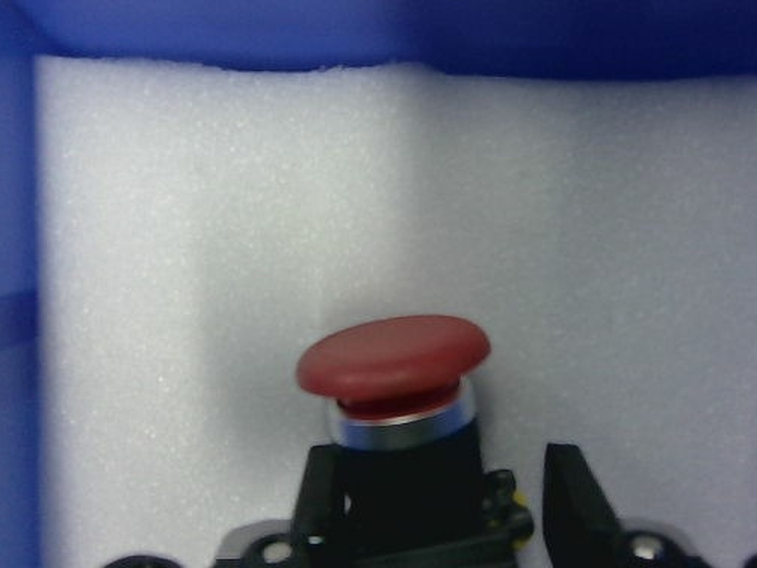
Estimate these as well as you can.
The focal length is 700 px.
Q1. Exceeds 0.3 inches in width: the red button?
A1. Yes

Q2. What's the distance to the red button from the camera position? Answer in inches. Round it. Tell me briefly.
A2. 5 inches.

